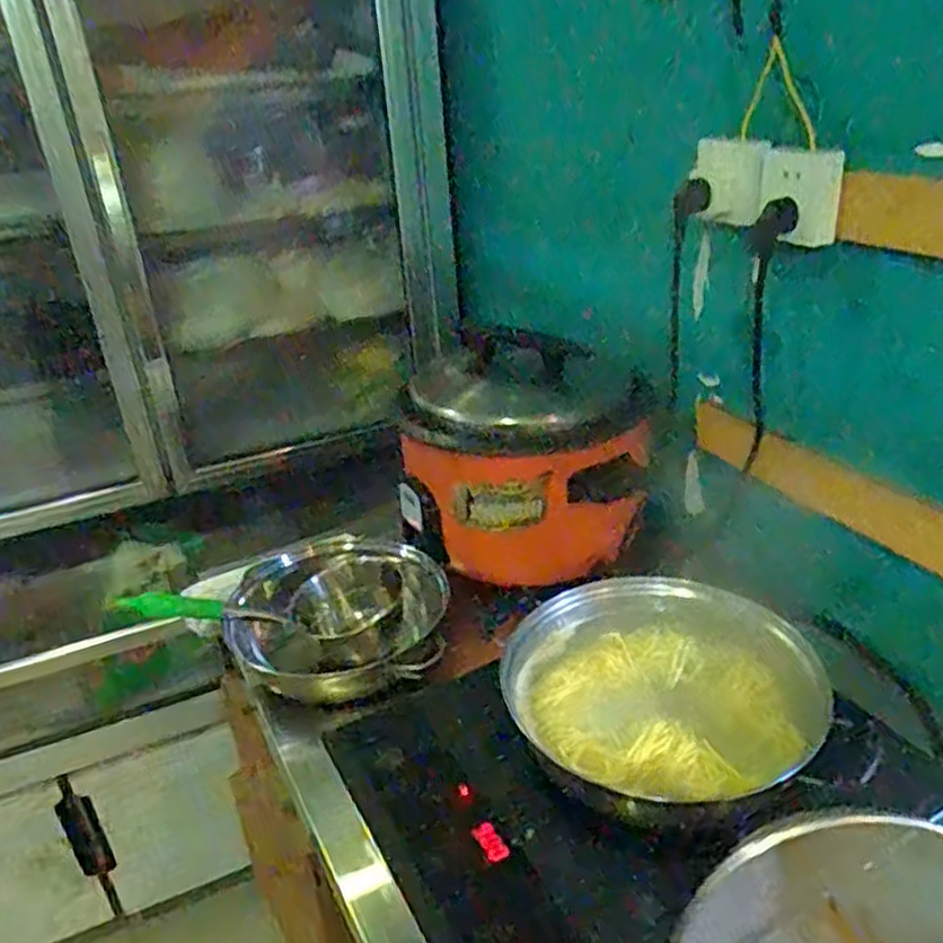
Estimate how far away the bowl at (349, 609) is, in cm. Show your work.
Edge pixels: (222, 619), (444, 619)
Actual size ≈ 26.4 cm
Size in the image = 444 - 222 = 222 px
Focal length ≈ 800 px
Distance from the camera = focal length * actual size / size in the image = 800 * 26.4 / 222 = 95.1 cm
